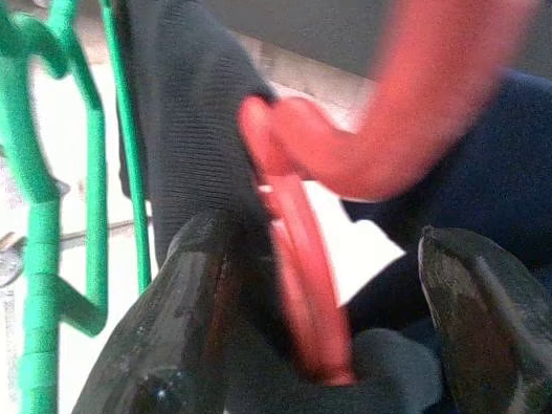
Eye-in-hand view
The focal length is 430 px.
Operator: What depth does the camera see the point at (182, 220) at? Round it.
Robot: Roughly 0.11 meters
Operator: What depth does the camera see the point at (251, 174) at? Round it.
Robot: Roughly 0.10 meters
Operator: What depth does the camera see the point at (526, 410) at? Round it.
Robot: Roughly 0.06 meters
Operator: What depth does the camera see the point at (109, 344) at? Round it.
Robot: Roughly 0.07 meters
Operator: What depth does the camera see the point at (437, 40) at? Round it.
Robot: Roughly 0.07 meters
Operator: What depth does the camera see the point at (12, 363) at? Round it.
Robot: Roughly 0.77 meters
